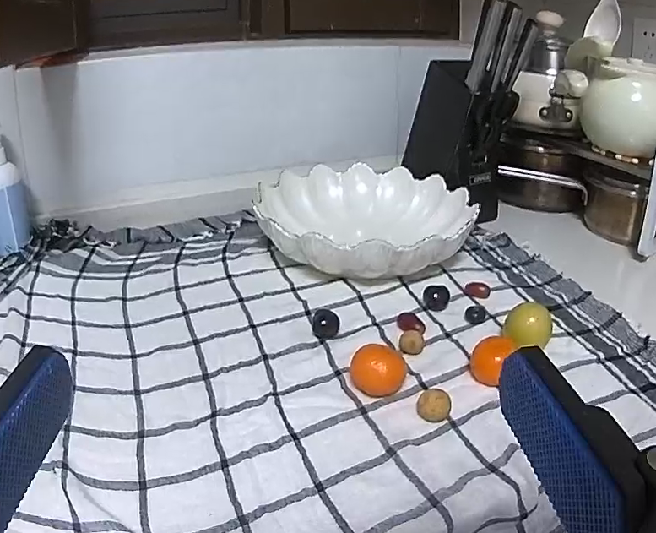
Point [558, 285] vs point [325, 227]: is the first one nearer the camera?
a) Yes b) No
a)
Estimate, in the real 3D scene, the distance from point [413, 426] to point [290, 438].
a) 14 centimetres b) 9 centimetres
b)
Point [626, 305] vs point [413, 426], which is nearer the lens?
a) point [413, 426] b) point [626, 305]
a)
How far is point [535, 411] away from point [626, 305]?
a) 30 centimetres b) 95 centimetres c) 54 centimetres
c)
